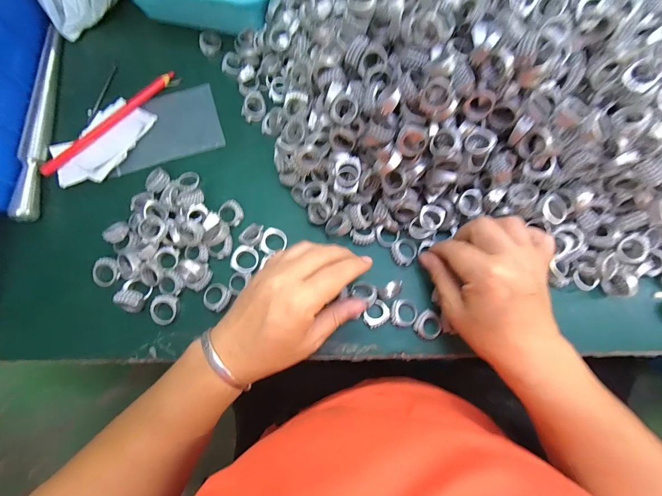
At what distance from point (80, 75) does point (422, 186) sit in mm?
403

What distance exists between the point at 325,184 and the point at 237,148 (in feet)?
0.375

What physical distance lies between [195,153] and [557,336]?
36.3 centimetres

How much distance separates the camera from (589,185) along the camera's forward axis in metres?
0.282

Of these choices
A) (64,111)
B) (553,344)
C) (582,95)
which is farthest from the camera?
(64,111)

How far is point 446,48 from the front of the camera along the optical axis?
0.255 meters

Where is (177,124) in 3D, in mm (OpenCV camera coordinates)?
(-166, -133, 343)

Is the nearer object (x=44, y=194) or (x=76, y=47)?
(x=44, y=194)

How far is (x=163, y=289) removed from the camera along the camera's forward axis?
0.980ft

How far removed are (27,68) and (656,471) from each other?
660mm

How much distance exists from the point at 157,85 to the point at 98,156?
0.099 meters

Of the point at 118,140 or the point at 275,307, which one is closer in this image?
the point at 275,307

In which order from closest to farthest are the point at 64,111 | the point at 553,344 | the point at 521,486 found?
the point at 521,486, the point at 553,344, the point at 64,111

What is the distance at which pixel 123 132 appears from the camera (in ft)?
1.091

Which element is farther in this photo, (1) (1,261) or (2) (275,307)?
(1) (1,261)

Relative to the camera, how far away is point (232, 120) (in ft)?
1.131

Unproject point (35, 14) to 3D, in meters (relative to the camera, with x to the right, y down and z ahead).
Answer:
(-0.325, -0.257, 0.350)

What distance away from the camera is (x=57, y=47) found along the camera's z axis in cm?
35.0

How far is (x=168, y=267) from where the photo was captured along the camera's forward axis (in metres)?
0.302

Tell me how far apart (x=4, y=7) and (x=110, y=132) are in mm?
155

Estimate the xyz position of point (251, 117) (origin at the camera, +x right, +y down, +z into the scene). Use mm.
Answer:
(-86, -141, 343)

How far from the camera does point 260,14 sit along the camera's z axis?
1.088ft

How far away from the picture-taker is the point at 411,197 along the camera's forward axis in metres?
0.300
